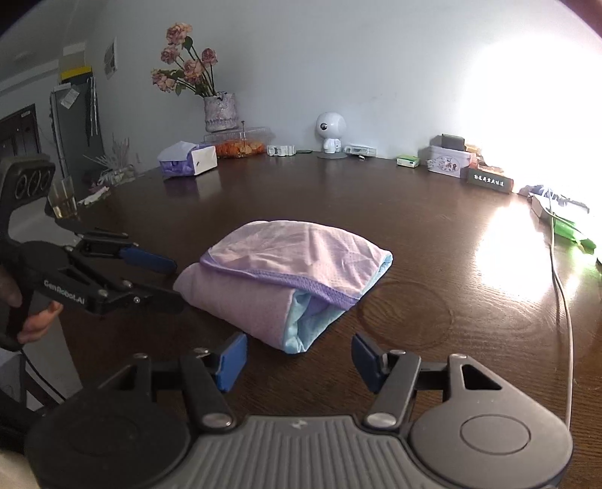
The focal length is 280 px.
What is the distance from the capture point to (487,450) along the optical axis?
0.039 m

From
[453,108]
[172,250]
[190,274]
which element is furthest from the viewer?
[453,108]

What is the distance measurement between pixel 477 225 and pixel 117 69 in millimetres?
2725

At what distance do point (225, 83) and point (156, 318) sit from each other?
1.095 m

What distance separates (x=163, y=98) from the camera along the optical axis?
1309 millimetres

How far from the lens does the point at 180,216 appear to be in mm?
418

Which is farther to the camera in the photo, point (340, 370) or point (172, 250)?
point (172, 250)

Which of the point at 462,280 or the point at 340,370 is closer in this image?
the point at 340,370

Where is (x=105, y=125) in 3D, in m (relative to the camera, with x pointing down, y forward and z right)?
(-1.547, 2.097, -2.029)

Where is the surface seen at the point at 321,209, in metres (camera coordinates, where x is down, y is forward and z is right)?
(-0.091, 0.391, 0.030)

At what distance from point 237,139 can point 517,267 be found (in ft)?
2.873

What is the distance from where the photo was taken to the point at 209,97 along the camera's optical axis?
0.871 m

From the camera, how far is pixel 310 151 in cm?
82.3

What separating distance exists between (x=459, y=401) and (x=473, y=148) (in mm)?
692

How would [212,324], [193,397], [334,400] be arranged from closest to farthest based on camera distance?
[193,397], [334,400], [212,324]

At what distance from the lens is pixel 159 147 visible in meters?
1.560

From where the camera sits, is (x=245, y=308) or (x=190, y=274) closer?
(x=245, y=308)

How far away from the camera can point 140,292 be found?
17.7 cm

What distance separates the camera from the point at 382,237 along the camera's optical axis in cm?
30.7

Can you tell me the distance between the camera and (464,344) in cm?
16.9

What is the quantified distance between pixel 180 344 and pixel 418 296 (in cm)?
19.1

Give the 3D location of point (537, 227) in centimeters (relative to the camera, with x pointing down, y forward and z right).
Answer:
(-7.5, 32.6, 38.5)

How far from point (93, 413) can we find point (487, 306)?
257 mm
